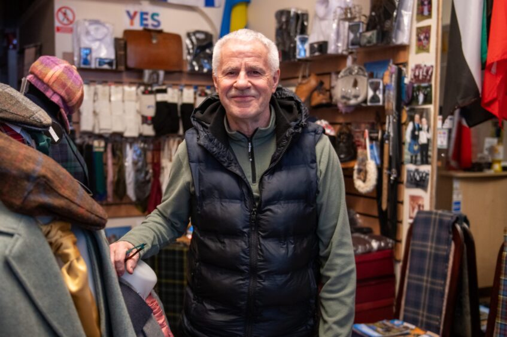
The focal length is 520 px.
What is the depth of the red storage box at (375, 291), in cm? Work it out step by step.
Opposite edges: (356, 293), (395, 286)
True span ≈ 29.2 cm
Span in the image = √((395 − 356)² + (293 − 286)²) = 40 px
Depth = focal length × true span / span in the image = 520 × 29.2 / 40 = 379.6 cm
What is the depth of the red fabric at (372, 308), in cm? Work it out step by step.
Opposite edges: (354, 315), (394, 307)
True span ≈ 29.5 cm
Span in the image = √((394 − 354)² + (315 − 307)²) = 41 px
Depth = focal length × true span / span in the image = 520 × 29.5 / 41 = 374.1 cm
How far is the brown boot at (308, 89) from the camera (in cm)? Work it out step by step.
Opposite edges: (297, 96), (318, 78)
True span ≈ 24.4 cm
Span in the image = √((318 − 297)² + (96 − 78)²) = 28 px
Depth = focal length × true span / span in the image = 520 × 24.4 / 28 = 453.1 cm
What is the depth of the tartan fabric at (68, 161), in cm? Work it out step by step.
Opposite edges: (50, 147), (89, 182)
True span ≈ 27.5 cm
Span in the image = √((89 − 50)² + (182 − 147)²) = 52 px
Depth = focal length × true span / span in the image = 520 × 27.5 / 52 = 275.0 cm
